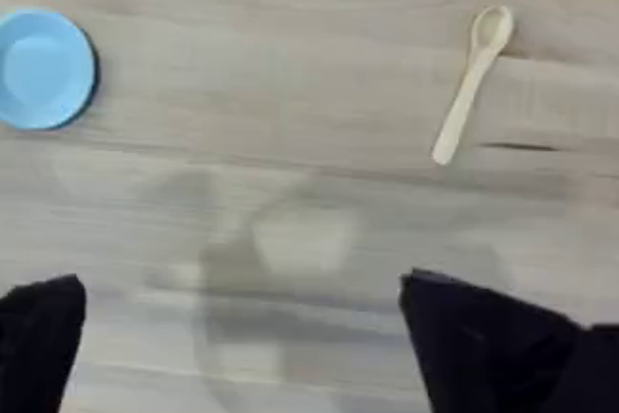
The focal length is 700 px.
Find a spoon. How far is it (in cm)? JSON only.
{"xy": [470, 83], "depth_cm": 46.1}
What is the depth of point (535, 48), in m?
0.462
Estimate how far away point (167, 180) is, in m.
0.471
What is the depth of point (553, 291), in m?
0.469
